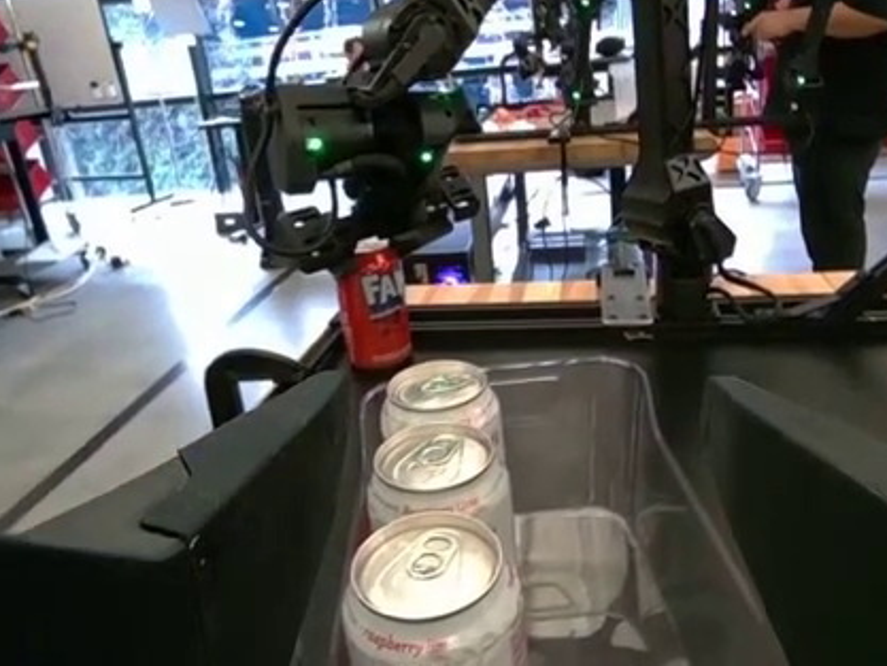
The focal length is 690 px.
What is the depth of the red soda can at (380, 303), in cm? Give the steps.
Real size ≈ 6.3 cm
Endpoints: (341, 308), (405, 301)
Apparent size = √((405 − 341)² + (308 − 301)²) = 64 px
Distance = focal length × real size ÷ apparent size = 690 × 6.3 ÷ 64 = 67.9 cm
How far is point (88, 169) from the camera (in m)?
4.76
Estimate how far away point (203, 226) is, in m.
4.69
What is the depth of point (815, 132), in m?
2.00
